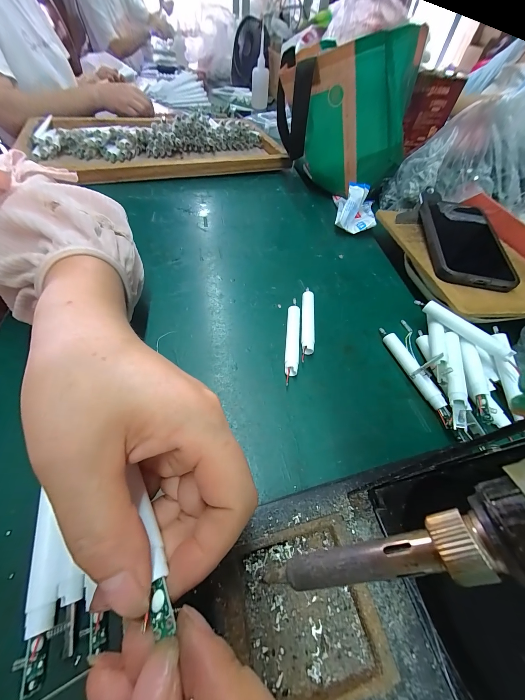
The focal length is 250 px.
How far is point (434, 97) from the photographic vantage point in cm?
45.3

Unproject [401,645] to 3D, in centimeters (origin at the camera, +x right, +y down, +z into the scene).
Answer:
(7.0, 14.9, 12.4)

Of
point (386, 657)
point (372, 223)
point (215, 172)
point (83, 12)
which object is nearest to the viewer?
point (386, 657)

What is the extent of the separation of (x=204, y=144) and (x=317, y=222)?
0.346 m

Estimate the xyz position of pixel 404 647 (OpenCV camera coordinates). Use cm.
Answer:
(7.2, 14.9, 12.4)

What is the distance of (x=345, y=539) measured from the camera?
14.7 centimetres

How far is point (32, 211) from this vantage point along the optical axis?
6.88 inches

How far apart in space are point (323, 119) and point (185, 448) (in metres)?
0.471

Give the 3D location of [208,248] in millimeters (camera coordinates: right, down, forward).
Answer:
(-73, -137, 333)

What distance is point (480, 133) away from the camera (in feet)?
1.185

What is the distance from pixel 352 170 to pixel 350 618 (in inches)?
20.16

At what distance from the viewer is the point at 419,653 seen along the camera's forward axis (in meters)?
0.123

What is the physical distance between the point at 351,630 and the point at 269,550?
55mm

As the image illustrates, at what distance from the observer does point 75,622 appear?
0.408 ft

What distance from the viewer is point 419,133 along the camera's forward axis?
49.6cm

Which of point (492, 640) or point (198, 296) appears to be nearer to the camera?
point (492, 640)

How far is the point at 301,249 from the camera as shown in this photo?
34.6 centimetres

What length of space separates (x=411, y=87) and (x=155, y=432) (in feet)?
1.865

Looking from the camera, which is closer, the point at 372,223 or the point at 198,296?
the point at 198,296

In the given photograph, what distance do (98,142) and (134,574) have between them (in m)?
0.658

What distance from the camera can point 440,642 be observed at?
0.124 meters

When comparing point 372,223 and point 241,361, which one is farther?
point 372,223

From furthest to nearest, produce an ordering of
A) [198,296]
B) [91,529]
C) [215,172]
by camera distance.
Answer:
[215,172] → [198,296] → [91,529]
